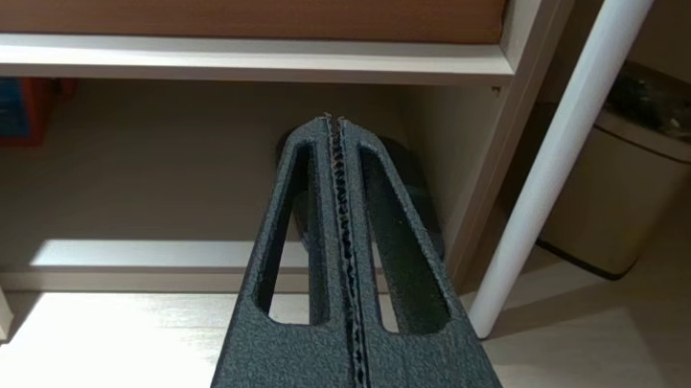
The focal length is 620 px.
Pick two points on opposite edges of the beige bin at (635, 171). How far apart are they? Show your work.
True size ≈ 32.2 cm
Edge pixels: (587, 269), (680, 82)
Apparent size = √((680 − 587)² + (269 − 82)²) = 209 px
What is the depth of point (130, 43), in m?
0.692
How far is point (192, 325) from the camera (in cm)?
91.8
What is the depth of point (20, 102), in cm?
101.7
